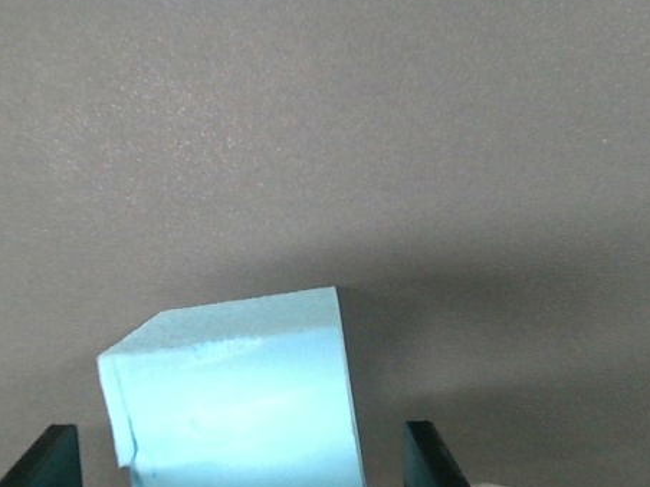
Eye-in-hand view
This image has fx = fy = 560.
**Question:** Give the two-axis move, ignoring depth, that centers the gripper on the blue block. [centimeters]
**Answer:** 0 centimeters to the left, then 3 centimeters up

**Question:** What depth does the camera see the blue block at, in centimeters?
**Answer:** ~12 centimeters

